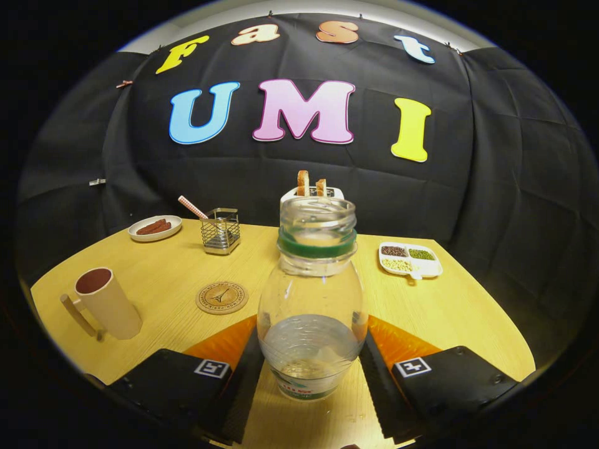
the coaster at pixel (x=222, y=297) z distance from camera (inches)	11
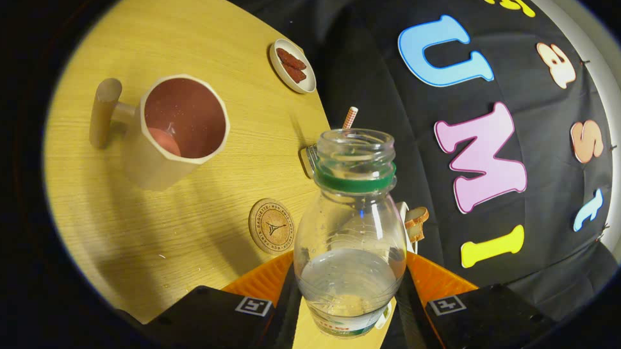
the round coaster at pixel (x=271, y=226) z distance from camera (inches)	12
